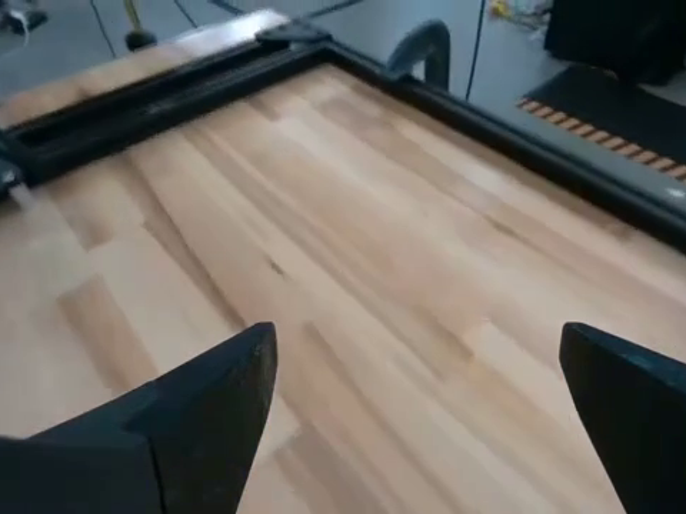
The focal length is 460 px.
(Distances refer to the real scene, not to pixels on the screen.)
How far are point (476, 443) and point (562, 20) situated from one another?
2.443m

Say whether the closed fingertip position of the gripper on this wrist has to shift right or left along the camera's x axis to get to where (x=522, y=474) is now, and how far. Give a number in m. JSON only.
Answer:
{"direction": "right", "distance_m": 0.065}

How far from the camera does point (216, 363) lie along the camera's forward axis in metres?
0.083

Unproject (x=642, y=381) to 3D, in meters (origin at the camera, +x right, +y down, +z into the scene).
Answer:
(0.052, 0.022, 0.075)

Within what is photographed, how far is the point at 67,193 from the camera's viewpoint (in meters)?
0.387

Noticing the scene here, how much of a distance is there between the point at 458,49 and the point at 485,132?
2.323 metres

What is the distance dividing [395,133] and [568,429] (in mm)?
279

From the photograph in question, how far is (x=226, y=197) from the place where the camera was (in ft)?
1.206

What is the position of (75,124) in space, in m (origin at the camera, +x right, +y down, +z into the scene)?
(-0.240, -0.119, 0.439)

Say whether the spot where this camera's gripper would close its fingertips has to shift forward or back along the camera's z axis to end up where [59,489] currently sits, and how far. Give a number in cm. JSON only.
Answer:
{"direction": "back", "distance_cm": 6.2}

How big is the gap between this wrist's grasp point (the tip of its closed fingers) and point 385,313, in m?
0.176

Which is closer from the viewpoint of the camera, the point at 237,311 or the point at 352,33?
the point at 237,311

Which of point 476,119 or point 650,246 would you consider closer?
point 650,246

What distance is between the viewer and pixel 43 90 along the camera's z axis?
50.6 centimetres

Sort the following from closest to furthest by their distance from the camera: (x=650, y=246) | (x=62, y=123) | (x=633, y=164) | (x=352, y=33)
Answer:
(x=650, y=246), (x=62, y=123), (x=633, y=164), (x=352, y=33)

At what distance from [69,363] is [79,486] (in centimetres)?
26.8

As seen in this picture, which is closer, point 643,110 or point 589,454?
point 589,454

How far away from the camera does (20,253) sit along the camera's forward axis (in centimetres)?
34.5

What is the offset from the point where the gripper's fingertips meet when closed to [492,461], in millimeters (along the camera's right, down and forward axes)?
(52, 80, 110)

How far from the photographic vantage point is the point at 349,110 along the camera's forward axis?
0.440 meters

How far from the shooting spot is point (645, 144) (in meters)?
1.674

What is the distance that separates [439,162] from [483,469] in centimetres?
24.3

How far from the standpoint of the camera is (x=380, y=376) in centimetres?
25.5

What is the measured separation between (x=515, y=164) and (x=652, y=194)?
0.341 ft

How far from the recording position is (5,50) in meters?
2.740

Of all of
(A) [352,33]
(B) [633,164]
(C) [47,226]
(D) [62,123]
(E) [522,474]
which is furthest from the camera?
(A) [352,33]

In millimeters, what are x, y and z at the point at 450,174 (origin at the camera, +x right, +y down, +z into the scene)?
(87, -66, 366)
